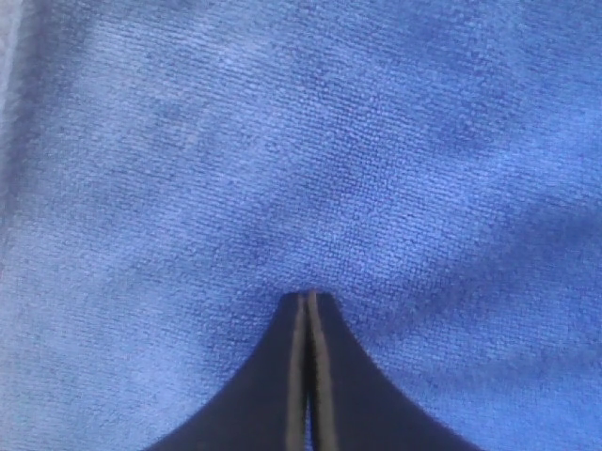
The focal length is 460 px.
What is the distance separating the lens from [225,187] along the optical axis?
110 mm

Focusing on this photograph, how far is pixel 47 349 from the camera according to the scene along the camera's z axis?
0.113 m

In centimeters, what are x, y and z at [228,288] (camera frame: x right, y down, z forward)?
(-1.8, 2.1, 11.5)

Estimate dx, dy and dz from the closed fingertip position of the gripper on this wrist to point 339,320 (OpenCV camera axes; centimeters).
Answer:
(0.7, -0.7, -2.0)

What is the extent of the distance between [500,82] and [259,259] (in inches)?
2.76

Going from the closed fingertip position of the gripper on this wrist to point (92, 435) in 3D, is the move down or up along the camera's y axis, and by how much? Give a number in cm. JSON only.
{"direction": "down", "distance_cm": 2.6}

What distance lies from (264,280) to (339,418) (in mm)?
52

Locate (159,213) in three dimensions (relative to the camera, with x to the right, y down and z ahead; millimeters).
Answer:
(-34, 2, 112)

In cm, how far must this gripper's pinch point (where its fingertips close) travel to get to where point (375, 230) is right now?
3.2

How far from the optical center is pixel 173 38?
0.104 metres

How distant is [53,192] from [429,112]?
0.297 ft

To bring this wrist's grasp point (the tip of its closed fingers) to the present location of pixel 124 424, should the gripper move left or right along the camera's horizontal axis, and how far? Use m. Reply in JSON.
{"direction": "left", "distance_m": 0.045}

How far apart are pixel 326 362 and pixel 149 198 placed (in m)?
0.058

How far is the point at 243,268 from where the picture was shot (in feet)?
0.374

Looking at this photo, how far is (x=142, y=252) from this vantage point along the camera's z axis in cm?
11.3

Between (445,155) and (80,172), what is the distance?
8.6 centimetres

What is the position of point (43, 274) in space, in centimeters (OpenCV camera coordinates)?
(-6.1, 1.7, 11.2)

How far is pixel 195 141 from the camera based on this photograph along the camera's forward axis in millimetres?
109

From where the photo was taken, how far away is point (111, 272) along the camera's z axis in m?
0.114

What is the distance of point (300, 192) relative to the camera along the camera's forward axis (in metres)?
0.110

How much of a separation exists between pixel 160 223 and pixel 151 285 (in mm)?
16

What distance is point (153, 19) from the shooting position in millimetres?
103
